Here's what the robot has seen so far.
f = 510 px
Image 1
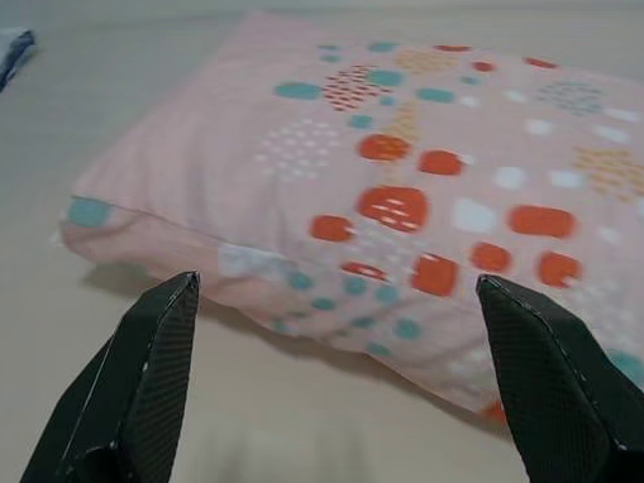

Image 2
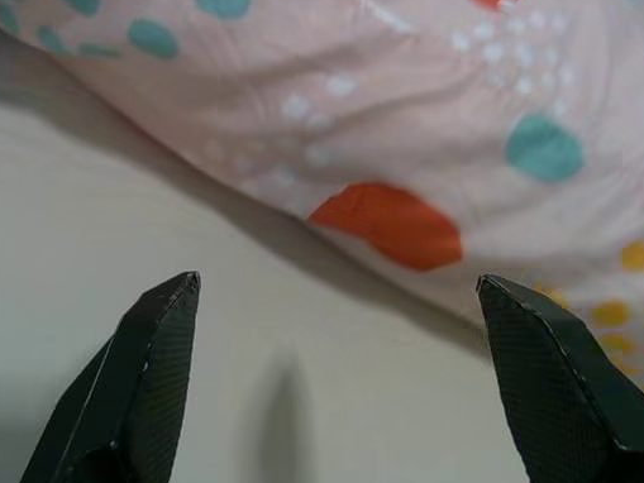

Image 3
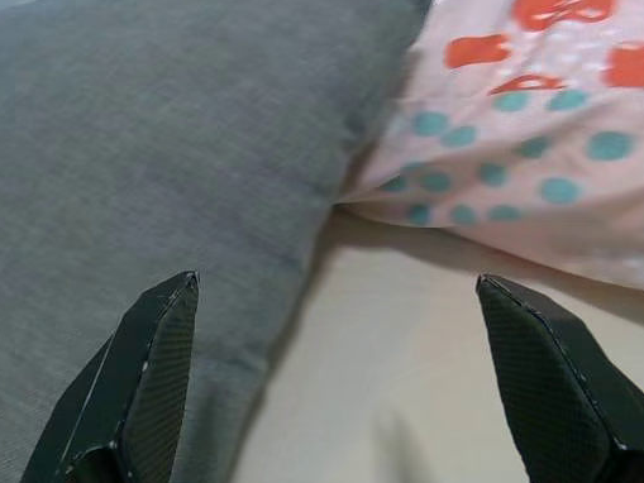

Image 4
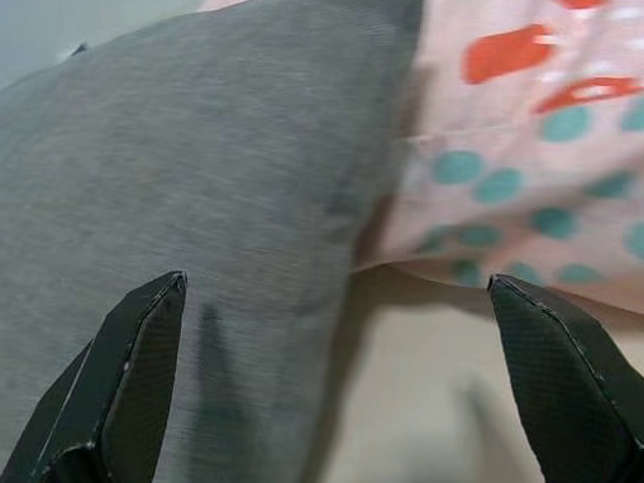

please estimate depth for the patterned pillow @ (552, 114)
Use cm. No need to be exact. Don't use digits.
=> Fifteen centimetres.
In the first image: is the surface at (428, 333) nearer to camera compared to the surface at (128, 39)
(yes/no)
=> Yes.
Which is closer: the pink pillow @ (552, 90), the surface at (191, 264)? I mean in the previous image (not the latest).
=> The surface at (191, 264).
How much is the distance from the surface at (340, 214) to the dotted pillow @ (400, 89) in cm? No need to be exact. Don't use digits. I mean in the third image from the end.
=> Five centimetres.
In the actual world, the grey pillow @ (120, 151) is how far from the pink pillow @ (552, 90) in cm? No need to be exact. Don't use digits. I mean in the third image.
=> Seventeen centimetres.
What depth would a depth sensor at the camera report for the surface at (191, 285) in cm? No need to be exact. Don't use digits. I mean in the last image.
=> Fourteen centimetres.
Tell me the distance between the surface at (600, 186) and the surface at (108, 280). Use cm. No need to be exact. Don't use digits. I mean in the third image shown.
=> Nineteen centimetres.
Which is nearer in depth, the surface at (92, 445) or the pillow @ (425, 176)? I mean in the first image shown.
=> The surface at (92, 445).
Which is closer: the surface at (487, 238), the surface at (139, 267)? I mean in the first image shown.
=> The surface at (487, 238).
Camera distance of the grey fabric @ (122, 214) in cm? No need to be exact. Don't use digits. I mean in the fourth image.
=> Fourteen centimetres.
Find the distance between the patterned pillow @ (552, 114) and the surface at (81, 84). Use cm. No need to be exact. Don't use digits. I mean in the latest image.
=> Sixteen centimetres.
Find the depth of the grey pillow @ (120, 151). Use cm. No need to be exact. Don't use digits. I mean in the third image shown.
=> Eighteen centimetres.
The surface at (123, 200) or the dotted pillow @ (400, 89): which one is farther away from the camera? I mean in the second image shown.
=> The surface at (123, 200).
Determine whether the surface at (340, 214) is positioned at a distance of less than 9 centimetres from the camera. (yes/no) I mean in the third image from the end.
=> No.
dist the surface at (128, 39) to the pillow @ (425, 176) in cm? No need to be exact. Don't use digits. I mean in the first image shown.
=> Seventy-five centimetres.
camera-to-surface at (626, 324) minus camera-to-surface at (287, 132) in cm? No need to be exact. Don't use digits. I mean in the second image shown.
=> Three centimetres.
